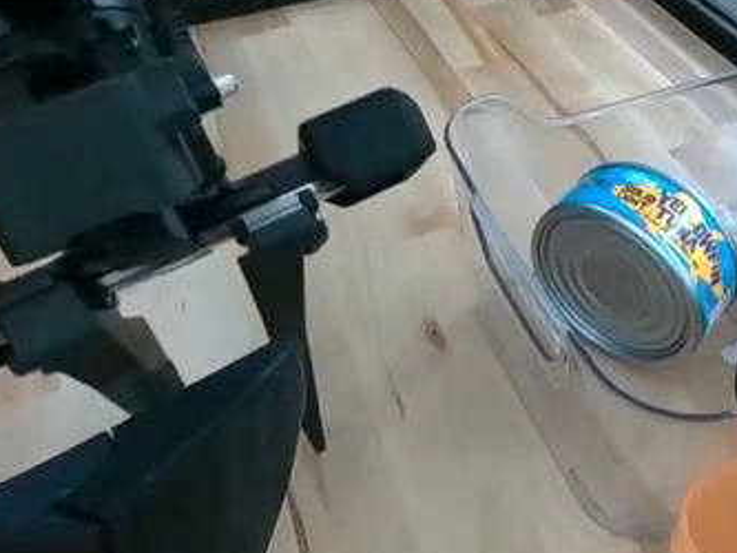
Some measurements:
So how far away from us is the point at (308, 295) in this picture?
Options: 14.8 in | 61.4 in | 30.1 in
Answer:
14.8 in
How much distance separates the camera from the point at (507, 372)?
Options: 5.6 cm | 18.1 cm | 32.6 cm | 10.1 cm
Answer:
32.6 cm
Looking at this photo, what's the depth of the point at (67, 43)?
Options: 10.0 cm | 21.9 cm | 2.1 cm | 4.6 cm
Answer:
21.9 cm
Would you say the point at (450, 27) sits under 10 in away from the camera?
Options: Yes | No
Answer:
No
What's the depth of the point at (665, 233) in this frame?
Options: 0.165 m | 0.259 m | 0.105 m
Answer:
0.259 m
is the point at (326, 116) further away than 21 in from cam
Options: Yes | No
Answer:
No
